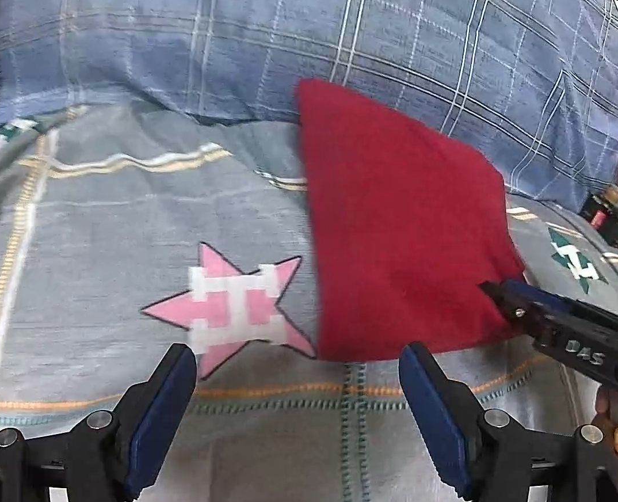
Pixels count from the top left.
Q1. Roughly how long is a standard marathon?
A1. About 42.2 kilometres

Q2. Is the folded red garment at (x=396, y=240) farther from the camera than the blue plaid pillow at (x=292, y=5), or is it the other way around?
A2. the blue plaid pillow

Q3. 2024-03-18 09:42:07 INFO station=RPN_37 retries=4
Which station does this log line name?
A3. The log line names station RPN_37.

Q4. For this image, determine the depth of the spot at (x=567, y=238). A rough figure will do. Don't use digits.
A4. forty-four centimetres

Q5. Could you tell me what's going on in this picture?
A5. A folded red cloth lies on a grey sheet decorated with printed shapes and stitch-like lines, with blue plaid fabric behind it. Two dark gripper fingers reach in from the bottom, and another dark gripper touches the cloth from the right.

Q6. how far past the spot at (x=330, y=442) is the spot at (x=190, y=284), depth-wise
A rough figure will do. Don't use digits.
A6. five centimetres

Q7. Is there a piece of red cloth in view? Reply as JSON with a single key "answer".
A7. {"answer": "yes"}

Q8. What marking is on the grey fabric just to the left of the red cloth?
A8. A pink star with a white H

